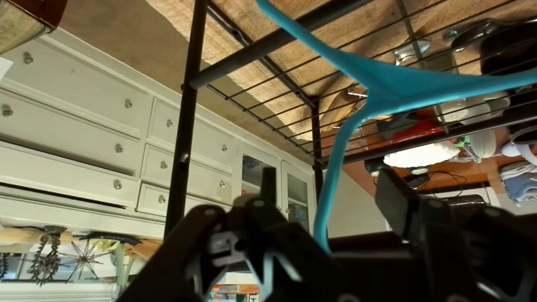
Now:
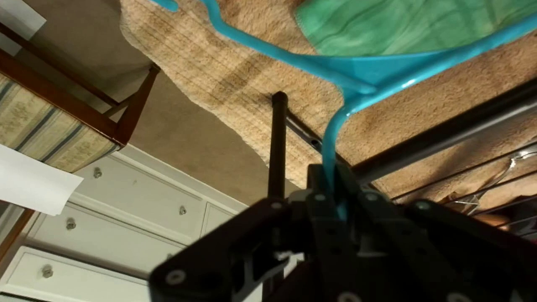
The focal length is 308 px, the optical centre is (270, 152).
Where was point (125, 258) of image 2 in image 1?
[71, 146]
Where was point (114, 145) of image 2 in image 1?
[43, 26]
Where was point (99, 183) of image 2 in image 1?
[31, 70]
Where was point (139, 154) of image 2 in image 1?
[73, 41]
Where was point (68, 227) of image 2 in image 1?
[4, 113]
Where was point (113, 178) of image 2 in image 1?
[47, 66]
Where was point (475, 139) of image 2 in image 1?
[367, 41]
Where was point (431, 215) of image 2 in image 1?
on the gripper
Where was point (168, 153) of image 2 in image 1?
[107, 42]
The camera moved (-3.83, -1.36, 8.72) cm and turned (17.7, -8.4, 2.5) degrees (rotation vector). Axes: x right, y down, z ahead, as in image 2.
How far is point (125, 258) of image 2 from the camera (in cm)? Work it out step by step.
In image 1: (71, 146)
Lens distortion: small
With the camera's turn undone = (71, 146) rotated by (-17.7, 8.4, -2.5) degrees = (125, 248)
Disparity in y = 248 - 258 = -10 px
Pixels from centre = 248 - 152 = 96 px
Depth = (focal length * move down - pixels from centre * move ahead) / disparity = (308 * (-1.36) - 96 * 8.72) / (-10) = (-418.88 - 837.12) / (-10) = -1256 / (-10) = 125.6 cm
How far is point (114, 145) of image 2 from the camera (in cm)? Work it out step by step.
In image 1: (43, 26)
Lens distortion: small
With the camera's turn undone = (43, 26) rotated by (-17.7, 8.4, -2.5) degrees = (115, 141)
Disparity in y = 141 - 145 = -4 px, too small to triangulate
Estimated depth ~ 90.2 cm
